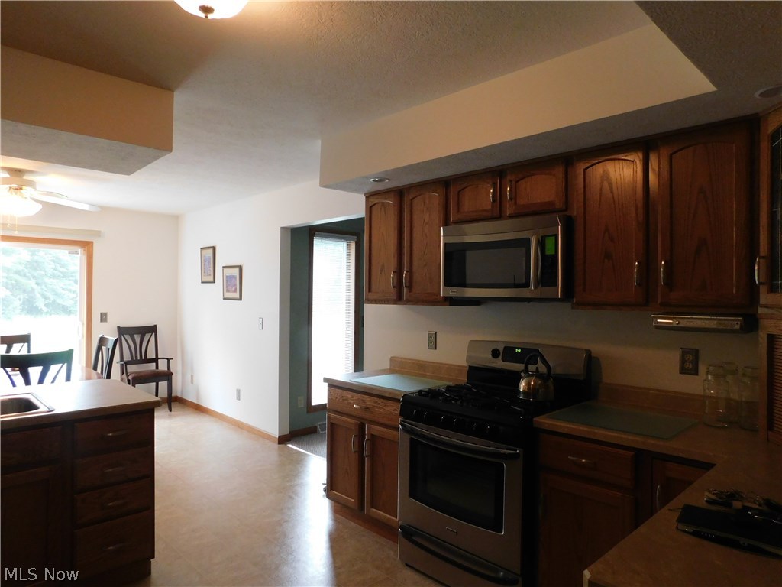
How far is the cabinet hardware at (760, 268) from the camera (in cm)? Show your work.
Endpoints: (760, 255), (760, 285)
Physical span ~ 11.1 cm
Apparent span = 285 - 255 = 30 px
Focal length ~ 520 px
Distance = focal length * physical span / apparent span = 520 * 11.1 / 30 = 192.4 cm
